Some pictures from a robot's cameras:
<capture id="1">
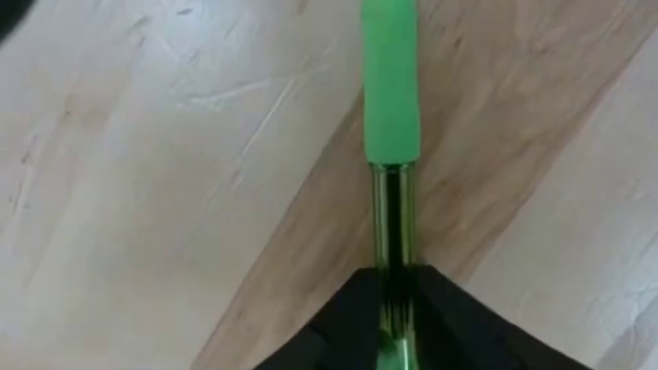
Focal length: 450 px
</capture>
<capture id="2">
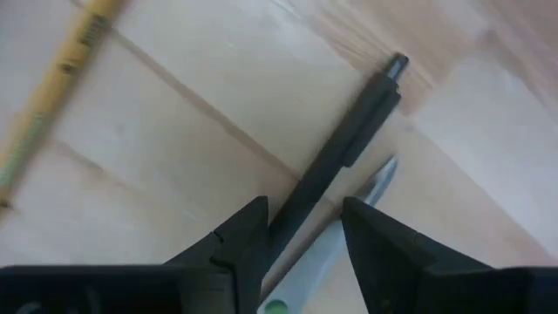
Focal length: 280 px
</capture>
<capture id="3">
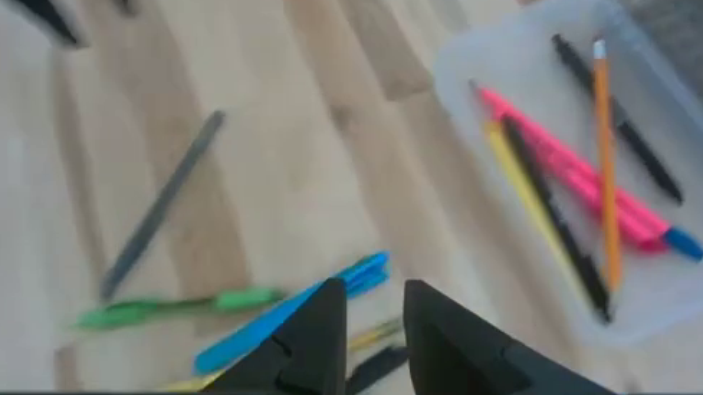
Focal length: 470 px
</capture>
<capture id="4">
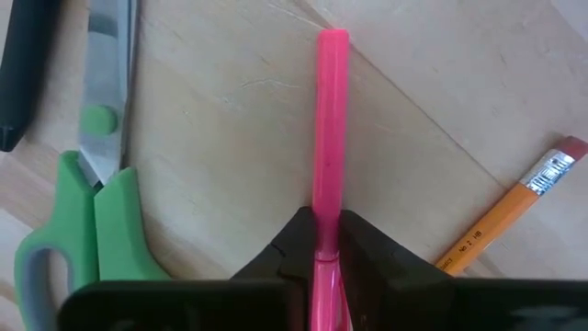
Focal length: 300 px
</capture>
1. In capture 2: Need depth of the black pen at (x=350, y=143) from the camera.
108 mm
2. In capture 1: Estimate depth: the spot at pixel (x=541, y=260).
89 mm
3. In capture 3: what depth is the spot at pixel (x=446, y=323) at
81 mm
